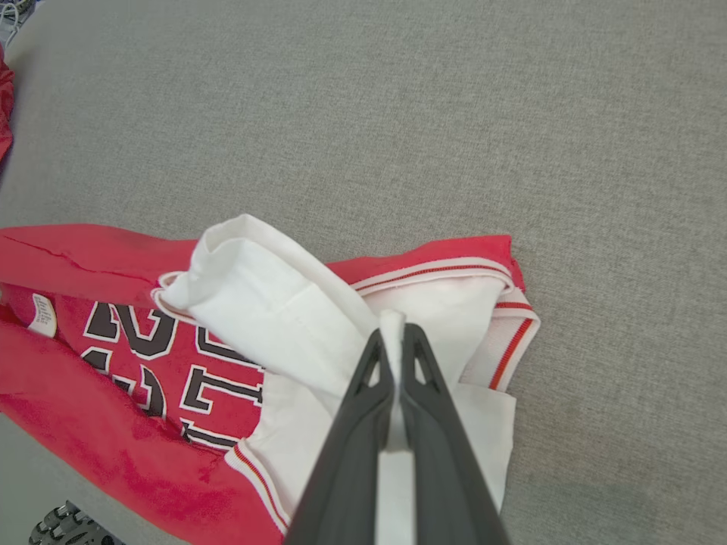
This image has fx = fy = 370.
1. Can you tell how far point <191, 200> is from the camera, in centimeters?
approximately 26.0 cm
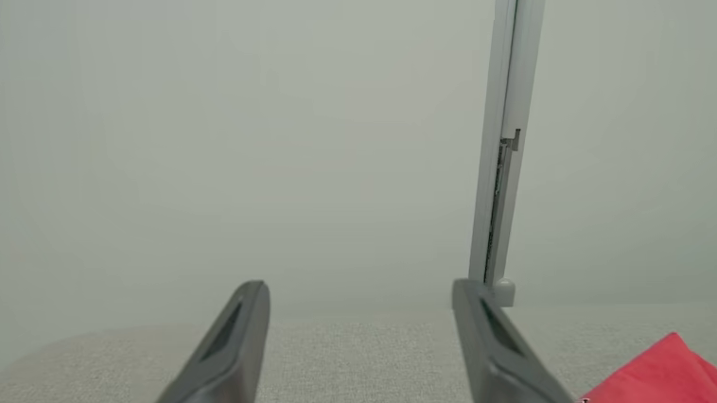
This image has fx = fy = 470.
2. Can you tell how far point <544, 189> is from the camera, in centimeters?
approximately 76.7 cm
